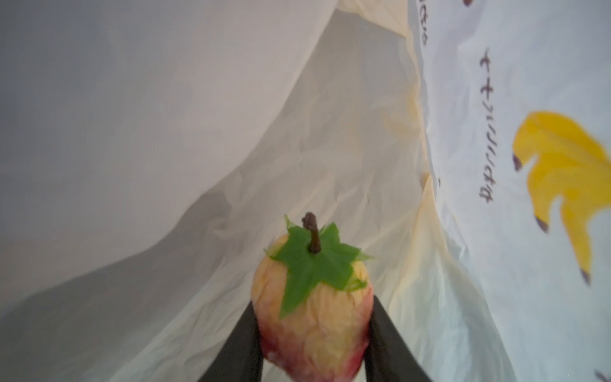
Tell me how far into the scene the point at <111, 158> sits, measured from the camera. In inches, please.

4.0 in

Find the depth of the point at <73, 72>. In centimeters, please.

9.3 cm

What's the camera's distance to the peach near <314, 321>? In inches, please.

2.6 in

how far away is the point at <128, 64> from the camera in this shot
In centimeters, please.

10.6 cm

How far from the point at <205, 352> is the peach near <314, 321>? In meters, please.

0.100 m

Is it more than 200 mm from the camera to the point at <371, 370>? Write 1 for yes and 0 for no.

0

